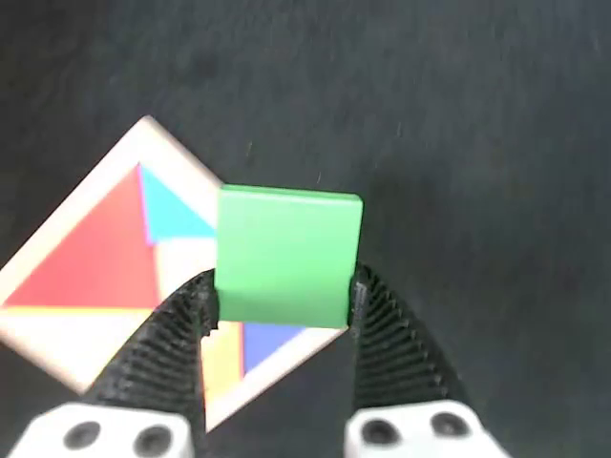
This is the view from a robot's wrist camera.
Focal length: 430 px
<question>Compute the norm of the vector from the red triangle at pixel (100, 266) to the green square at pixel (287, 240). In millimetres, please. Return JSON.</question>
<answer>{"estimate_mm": 100}</answer>
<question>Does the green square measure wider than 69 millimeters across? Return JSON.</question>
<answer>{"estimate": false}</answer>
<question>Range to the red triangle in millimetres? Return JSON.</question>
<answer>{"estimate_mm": 182}</answer>
